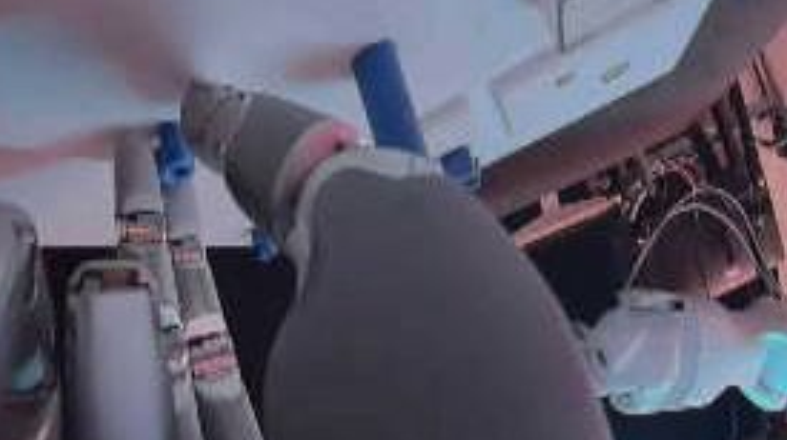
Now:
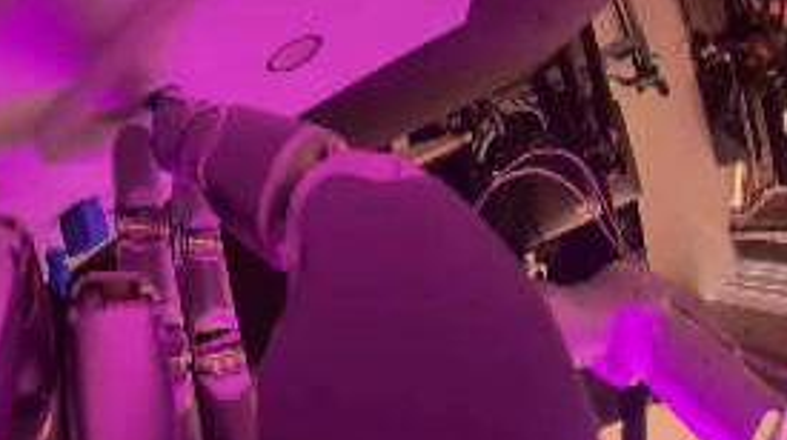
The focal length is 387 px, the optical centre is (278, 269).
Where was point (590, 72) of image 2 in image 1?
[742, 134]
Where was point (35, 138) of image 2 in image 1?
[506, 79]
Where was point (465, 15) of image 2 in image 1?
[672, 65]
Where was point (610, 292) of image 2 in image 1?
[759, 319]
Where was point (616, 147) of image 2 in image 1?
[762, 192]
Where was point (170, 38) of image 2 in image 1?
[591, 45]
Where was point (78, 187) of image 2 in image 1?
[473, 132]
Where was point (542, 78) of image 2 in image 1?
[698, 131]
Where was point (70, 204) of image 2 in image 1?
[454, 147]
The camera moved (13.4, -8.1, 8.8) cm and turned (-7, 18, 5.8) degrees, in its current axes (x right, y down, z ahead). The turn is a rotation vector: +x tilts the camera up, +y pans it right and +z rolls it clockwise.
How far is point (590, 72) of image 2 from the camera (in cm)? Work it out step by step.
Same point in image 1: (742, 134)
Lens distortion: too large to triangulate
Depth ≈ 47.4 cm
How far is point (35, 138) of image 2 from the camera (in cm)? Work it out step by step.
Same point in image 1: (506, 79)
Lens distortion: too large to triangulate
Depth ≈ 10.9 cm
